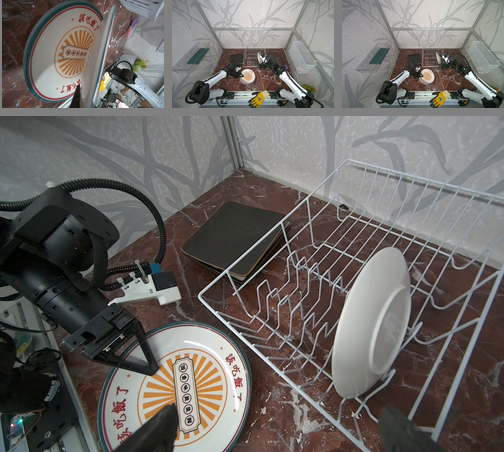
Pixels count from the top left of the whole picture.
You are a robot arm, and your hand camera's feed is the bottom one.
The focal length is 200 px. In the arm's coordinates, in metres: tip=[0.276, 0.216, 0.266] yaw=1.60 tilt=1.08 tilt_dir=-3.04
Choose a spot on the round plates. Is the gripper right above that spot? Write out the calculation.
Round plates: at (178, 385)
Where the gripper would land: (296, 438)
Offset right in the image: about -0.193 m
Offset up in the image: about 0.073 m
Image right, in the arm's axes = (cos(yaw), sin(yaw)) = (cos(1.60), sin(1.60)) = (-0.029, 1.000)
Image up, in the arm's axes = (-sin(yaw), cos(yaw)) = (-1.000, -0.029)
Move = offset right * image right + offset up * image up = -0.193 * (-0.029, 1.000) + 0.073 * (-1.000, -0.029) = (-0.067, -0.195) m
Target = tip + move = (0.276, 0.216) + (-0.067, -0.195) = (0.209, 0.021) m
Distance to move = sqrt((-0.067)^2 + (-0.195)^2) = 0.206 m
Lined up (within 0.02 m)? 0.206 >= 0.02, so no
